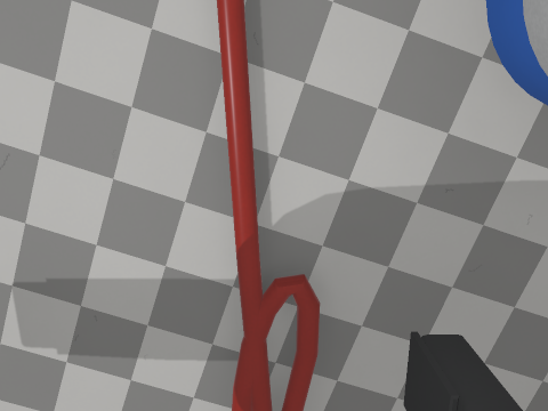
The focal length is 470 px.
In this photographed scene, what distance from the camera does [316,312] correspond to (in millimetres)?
118

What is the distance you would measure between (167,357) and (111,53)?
78 mm

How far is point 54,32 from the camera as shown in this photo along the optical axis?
10.3cm

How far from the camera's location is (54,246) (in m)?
0.117

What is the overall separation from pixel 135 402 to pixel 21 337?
0.035 meters

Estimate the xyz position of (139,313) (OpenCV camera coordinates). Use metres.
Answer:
(-0.035, 0.028, 0.123)

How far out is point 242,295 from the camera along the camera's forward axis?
11.6 centimetres

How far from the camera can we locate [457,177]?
11.4 cm

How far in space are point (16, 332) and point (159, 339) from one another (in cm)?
3.8

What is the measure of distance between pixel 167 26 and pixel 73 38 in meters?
0.021

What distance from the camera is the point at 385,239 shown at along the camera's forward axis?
11.8 centimetres

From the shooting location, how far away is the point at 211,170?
0.368 ft

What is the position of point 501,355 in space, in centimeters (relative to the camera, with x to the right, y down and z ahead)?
(6.1, 4.0, 12.9)

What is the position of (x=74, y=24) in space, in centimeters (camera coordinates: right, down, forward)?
(-4.3, -3.9, 10.2)

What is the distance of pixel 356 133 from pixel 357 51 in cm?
1.8

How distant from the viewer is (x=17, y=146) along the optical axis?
10.9 cm

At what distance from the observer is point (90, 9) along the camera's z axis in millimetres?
101
